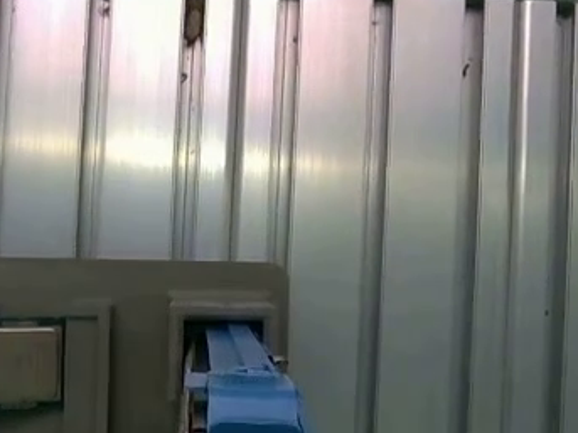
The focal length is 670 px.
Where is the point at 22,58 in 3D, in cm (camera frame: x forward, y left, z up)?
(27.1, 11.2, 6.7)

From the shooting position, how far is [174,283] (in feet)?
0.874

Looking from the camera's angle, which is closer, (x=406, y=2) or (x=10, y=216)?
(x=10, y=216)

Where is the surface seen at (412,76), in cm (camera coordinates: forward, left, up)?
(29.5, -5.2, 6.0)

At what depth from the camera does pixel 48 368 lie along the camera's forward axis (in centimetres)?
25.2

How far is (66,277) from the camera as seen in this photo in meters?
0.260

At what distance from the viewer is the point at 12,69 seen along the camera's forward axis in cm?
27.0

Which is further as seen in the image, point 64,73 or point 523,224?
point 523,224

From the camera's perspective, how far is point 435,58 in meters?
0.296

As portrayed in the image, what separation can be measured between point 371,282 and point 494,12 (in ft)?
0.421

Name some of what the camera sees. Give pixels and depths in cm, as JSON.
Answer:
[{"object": "chip", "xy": [16, 364], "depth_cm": 24.8}]

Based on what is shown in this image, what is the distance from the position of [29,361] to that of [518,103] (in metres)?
0.231

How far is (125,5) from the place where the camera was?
0.910 ft

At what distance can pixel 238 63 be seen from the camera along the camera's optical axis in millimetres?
284

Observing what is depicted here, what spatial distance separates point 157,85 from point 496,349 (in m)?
0.182

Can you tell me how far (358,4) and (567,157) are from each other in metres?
0.112

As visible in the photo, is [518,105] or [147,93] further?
[518,105]

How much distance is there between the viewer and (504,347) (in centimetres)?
29.7
